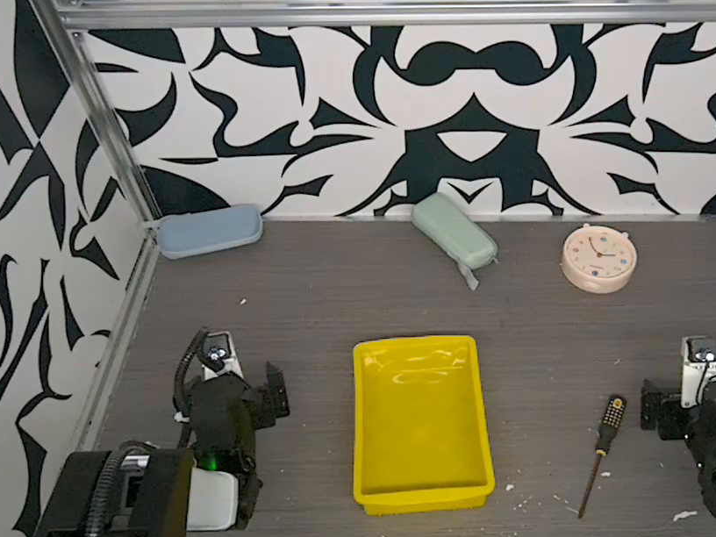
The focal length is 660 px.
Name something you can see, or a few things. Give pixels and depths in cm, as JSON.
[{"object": "pink round clock", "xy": [597, 260], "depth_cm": 114.3}, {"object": "green glasses case", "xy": [471, 250], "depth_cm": 115.4}]
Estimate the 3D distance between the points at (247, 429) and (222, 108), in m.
0.582
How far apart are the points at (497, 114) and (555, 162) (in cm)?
15.3
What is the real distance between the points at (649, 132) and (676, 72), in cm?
11.8
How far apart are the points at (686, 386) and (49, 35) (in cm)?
102.0
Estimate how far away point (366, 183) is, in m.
1.222
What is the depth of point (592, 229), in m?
1.182
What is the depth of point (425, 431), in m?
0.962
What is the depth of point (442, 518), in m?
0.888
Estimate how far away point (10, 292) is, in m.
0.879
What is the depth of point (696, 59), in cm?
103.7
